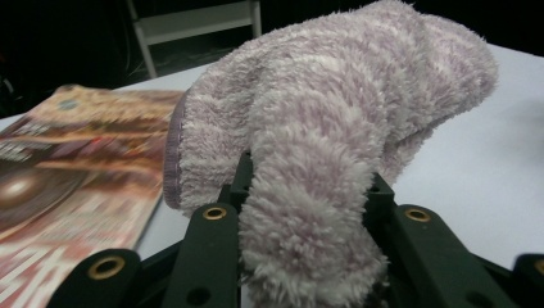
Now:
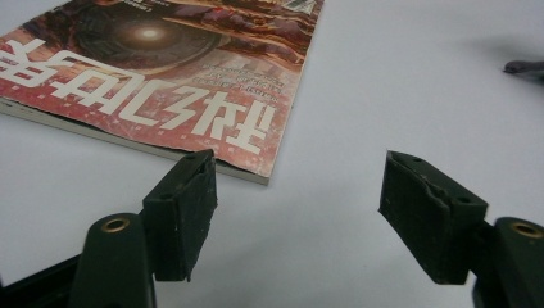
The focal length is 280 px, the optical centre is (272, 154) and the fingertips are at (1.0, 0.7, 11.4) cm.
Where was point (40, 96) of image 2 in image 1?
out of view
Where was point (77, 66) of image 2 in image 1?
out of view
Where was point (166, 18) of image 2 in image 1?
[39, 165]
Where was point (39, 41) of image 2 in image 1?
out of view
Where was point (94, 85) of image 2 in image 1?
out of view
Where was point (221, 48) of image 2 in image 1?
[83, 188]
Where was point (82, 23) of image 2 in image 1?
out of view
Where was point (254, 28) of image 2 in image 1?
[125, 155]
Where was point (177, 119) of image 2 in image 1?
[2, 295]
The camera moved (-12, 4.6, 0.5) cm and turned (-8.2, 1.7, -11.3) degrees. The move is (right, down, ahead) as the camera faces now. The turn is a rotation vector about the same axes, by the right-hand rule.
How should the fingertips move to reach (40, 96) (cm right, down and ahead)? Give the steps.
In image 1: out of view, so can't triangulate
Depth ≈ 15.4 cm
Right of the camera = (x − centre x) × depth / focal length = (40 − 272) × 15.4 / 280 = -12.8 cm
Down from the camera = (y − centre y) × depth / focal length = (96 − 154) × 15.4 / 280 = -3.2 cm
Offset = (right, down, depth) − fingertips = (-12.8, -3.2, 15.4) − (1.0, 0.7, 11.4) = (-13.8, -3.9, 4.0) cm
If I closed now, would that point be between the fingertips? no
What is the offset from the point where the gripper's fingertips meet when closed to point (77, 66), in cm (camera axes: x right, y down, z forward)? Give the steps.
In image 1: out of view, so can't triangulate
Depth ≈ 17.6 cm
Right of the camera ≈ -12.4 cm
Down from the camera ≈ -5.6 cm
Offset = (right, down, depth) − fingertips = (-12.4, -5.6, 17.6) − (1.0, 0.7, 11.4) = (-13.4, -6.3, 6.2) cm
If I closed now, would that point be between the fingertips? no
